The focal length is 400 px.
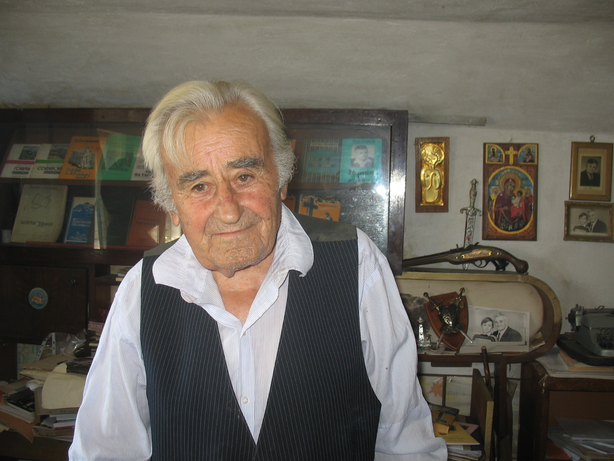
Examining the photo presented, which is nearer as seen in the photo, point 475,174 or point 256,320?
point 256,320

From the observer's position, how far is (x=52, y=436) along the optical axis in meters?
1.76

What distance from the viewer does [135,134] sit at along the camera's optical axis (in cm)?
189

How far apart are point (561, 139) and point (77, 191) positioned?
7.92 feet

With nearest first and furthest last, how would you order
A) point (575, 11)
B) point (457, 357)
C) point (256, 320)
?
1. point (256, 320)
2. point (575, 11)
3. point (457, 357)

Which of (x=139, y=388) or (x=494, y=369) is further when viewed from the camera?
(x=494, y=369)

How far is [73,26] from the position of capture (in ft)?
5.47

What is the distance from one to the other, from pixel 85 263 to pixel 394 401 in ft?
5.11

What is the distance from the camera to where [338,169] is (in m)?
1.82

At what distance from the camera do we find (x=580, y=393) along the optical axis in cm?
202

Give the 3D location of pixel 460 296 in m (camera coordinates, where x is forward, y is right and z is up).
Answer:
(1.79, 0.69, -0.30)

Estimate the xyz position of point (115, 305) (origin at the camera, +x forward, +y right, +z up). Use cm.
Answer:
(97, -46, -18)

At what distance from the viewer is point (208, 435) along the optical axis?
0.89 metres

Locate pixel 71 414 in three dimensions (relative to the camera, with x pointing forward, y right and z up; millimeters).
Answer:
(1769, -1041, -812)

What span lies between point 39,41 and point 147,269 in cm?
142

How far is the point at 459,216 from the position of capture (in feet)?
6.75

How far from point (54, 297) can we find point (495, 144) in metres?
2.28

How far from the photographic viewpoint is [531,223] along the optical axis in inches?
79.4

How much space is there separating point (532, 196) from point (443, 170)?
0.46 metres

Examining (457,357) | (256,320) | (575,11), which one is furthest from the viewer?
(457,357)

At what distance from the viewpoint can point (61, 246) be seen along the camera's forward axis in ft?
6.25

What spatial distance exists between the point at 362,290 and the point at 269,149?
0.42m

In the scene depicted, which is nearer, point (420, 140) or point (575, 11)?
point (575, 11)
